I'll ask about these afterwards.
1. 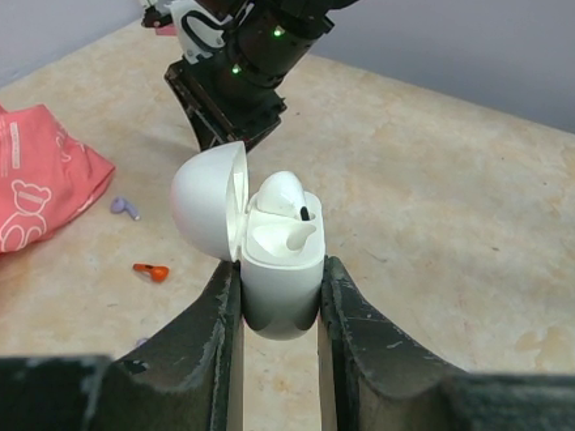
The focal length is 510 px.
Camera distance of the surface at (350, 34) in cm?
Looks like 79.6 cm.
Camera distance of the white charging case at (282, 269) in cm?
About 11.4 cm.
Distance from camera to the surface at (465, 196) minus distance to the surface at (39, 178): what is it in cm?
12.3 cm, approximately.
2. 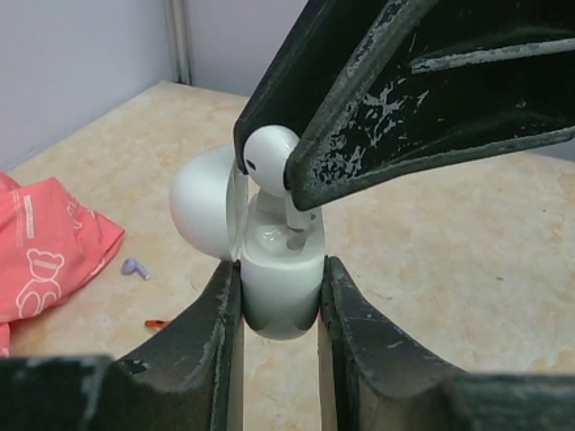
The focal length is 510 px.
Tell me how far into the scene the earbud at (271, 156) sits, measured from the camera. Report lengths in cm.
10.6 cm from the camera.
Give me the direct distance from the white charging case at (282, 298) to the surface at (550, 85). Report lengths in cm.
It comes to 8.3 cm.
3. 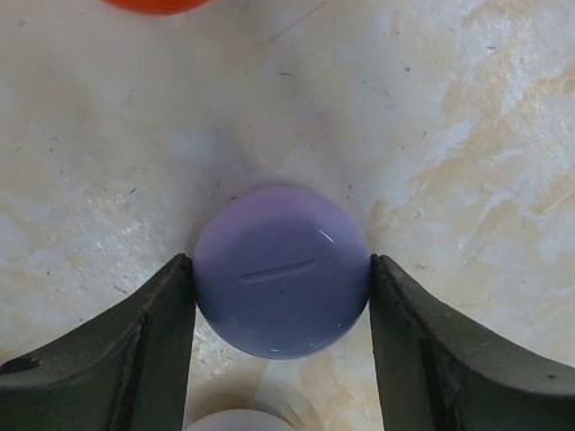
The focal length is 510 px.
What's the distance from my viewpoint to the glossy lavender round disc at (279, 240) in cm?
About 13.1 cm from the camera.
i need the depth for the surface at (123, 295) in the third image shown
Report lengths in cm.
15.6 cm or so.
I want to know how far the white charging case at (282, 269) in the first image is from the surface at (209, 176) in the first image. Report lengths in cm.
My estimate is 2.7 cm.
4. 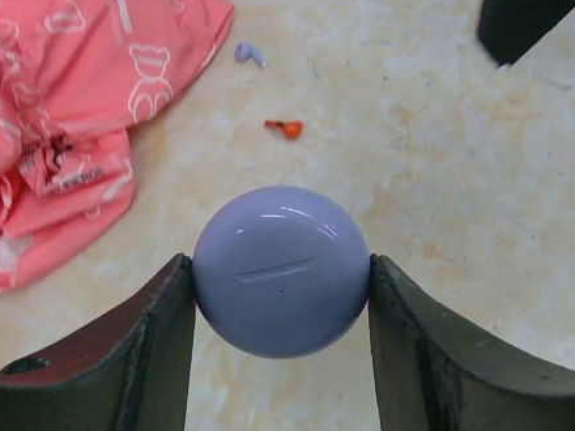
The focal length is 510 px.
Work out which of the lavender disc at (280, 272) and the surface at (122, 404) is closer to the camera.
The surface at (122, 404) is closer.
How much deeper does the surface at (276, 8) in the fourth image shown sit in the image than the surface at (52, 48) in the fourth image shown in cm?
Something like 7.9 cm.
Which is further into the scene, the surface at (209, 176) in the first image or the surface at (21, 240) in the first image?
That's the surface at (21, 240) in the first image.
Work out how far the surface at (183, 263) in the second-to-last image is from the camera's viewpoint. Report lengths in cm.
The depth is 13.8 cm.
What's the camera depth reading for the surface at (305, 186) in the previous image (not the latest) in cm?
Depth: 14.7 cm.
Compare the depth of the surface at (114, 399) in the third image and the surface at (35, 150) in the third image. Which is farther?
The surface at (35, 150) in the third image is more distant.
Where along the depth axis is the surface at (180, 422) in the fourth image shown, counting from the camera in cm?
Looks like 12.4 cm.
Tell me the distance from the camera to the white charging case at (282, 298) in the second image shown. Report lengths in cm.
That's 11.7 cm.
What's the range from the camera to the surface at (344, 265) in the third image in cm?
The depth is 13.3 cm.
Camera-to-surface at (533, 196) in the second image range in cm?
Estimated at 62.9 cm.
